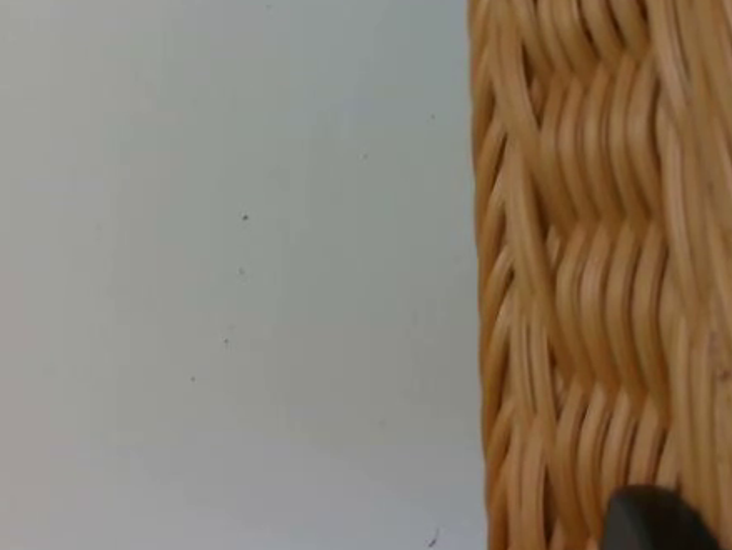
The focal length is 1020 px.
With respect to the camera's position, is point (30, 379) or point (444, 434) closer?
point (30, 379)

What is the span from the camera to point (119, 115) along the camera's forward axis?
0.264 metres

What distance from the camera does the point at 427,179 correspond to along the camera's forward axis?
1.001 feet

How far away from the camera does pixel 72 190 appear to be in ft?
0.842

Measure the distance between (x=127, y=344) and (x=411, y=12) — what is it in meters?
0.131

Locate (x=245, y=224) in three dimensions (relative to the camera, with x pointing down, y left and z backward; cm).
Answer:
(-1.4, 3.3, -27.7)

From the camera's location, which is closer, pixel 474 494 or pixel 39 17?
pixel 39 17

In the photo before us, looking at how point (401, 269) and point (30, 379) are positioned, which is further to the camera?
point (401, 269)

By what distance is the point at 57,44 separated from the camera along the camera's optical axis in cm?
25.8

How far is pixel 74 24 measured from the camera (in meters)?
0.261

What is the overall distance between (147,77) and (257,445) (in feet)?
0.334

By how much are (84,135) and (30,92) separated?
0.054 ft

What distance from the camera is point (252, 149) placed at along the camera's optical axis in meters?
0.280

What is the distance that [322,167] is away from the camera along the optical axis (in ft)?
0.950

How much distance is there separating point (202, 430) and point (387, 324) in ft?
0.204

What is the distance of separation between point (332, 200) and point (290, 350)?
45 mm

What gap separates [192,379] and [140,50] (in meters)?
0.087

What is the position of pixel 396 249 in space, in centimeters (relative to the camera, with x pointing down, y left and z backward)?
(-0.8, -0.9, -29.8)

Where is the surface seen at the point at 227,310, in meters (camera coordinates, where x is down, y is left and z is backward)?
(0.010, 0.037, -0.273)

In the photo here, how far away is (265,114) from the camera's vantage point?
28.3cm

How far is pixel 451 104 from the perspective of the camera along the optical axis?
1.022ft
